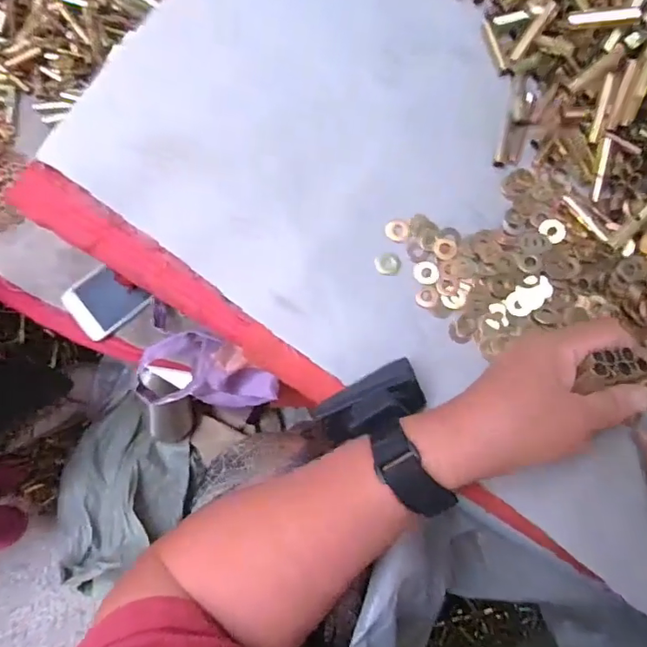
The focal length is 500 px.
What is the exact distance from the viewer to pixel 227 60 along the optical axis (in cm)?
41.0

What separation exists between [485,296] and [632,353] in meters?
0.103

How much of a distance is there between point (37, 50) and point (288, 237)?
0.486m

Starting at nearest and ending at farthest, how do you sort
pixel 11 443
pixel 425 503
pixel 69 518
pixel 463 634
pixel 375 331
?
pixel 425 503 → pixel 375 331 → pixel 463 634 → pixel 69 518 → pixel 11 443

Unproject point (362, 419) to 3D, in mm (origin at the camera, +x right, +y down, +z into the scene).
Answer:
(25, 59, 303)

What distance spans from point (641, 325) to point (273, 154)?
0.959 feet

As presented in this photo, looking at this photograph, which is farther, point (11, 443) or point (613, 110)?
point (11, 443)

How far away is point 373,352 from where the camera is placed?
1.129 feet

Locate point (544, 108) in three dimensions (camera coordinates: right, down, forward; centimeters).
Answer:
(16.7, -16.0, 37.9)

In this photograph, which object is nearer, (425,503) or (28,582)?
(425,503)

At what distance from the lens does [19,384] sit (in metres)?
0.939

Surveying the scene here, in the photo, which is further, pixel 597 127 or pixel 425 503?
pixel 597 127

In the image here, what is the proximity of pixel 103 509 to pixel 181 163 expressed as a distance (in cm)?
68.8

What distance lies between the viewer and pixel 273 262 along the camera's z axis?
14.52 inches

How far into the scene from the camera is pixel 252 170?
38.9 centimetres

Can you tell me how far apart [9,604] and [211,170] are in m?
0.959

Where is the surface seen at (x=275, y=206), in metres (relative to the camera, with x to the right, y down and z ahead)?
(-0.034, -0.085, 0.383)

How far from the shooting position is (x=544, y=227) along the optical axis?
355 mm

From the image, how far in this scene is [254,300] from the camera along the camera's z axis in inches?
14.13

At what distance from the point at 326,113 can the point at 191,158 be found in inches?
4.47

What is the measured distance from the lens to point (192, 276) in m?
0.368

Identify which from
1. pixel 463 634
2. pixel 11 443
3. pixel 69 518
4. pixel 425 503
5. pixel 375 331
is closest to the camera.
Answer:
pixel 425 503

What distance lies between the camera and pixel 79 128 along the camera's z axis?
383mm
